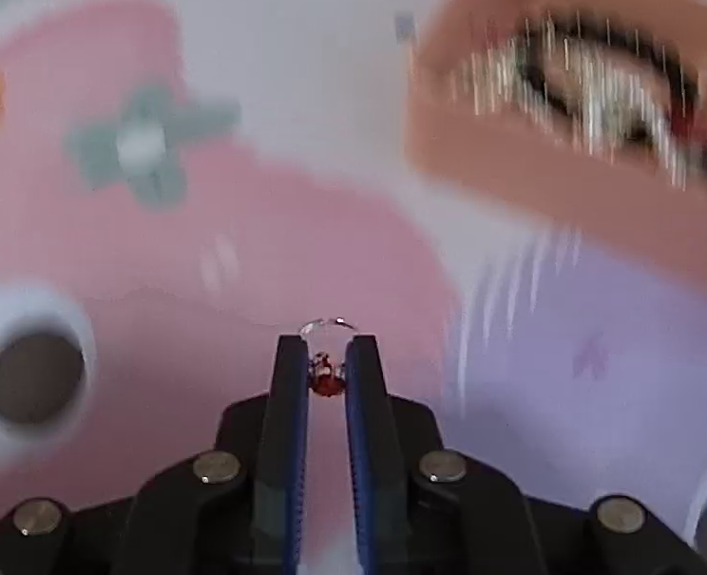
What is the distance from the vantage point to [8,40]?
263 millimetres

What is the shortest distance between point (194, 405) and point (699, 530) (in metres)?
0.169

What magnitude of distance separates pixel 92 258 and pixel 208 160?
60 mm

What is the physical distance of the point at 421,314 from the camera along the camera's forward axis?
0.627ft

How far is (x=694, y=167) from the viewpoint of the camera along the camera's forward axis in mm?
203

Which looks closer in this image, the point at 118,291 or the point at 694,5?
the point at 118,291

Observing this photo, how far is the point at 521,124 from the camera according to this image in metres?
0.170

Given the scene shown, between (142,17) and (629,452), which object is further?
(142,17)

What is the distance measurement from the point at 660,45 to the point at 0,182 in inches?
12.47

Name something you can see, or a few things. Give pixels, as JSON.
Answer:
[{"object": "red stone", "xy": [327, 382]}]

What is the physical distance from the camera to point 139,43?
0.256 metres

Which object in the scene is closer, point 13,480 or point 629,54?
point 13,480

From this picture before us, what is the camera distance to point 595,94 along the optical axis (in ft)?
0.671

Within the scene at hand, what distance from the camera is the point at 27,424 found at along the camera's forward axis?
0.170m

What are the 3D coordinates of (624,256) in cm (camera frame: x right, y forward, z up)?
(10.1, 19.9, 0.9)

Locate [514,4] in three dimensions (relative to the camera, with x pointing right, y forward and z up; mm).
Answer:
(80, 250, 135)

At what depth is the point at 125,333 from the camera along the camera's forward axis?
0.614 ft

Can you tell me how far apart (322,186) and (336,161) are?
13mm
